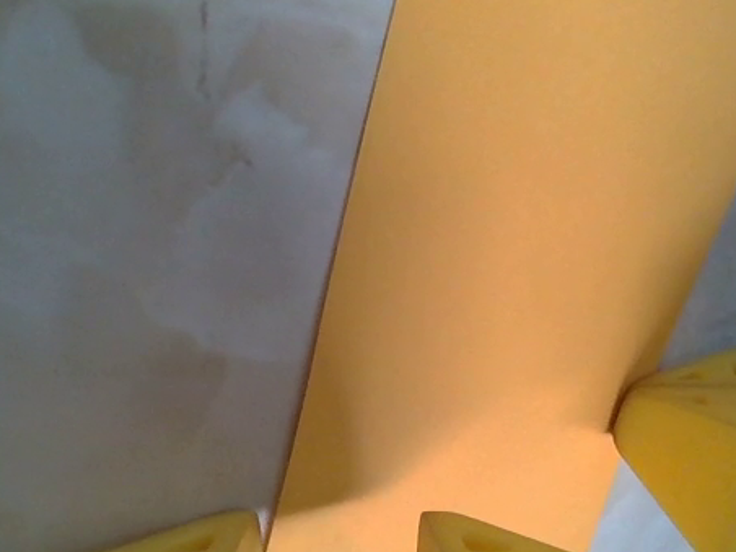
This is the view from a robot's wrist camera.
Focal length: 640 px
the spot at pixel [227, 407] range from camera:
8.1 cm
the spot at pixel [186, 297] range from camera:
7.3 cm
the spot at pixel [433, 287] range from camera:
9.7 cm
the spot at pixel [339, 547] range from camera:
10.3 cm
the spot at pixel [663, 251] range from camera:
13.6 cm
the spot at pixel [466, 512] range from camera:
12.2 cm
